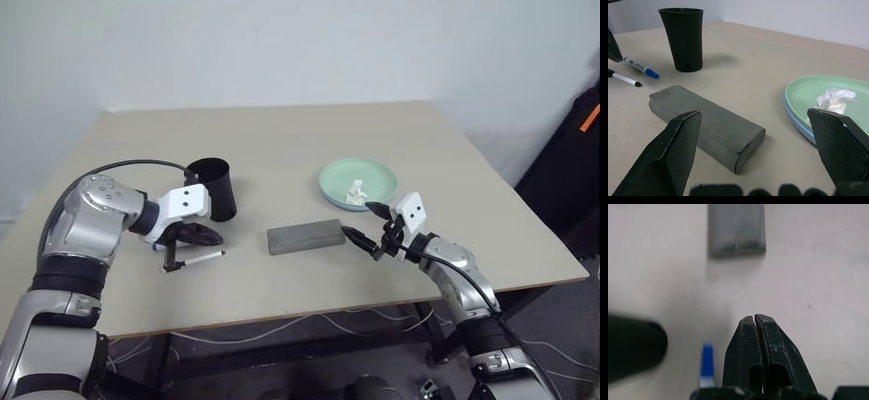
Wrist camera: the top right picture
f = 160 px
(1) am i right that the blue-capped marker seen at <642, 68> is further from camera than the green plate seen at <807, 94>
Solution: Yes
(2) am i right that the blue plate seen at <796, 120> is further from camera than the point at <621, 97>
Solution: No
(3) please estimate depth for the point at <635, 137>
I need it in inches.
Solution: I'd estimate 7.4in.
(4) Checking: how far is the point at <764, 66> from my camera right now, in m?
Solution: Looks like 0.373m.
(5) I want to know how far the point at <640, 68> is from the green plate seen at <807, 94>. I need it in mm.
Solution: Just about 325mm.
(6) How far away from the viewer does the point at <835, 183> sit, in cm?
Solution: The camera is 7.4cm from the point at <835, 183>.
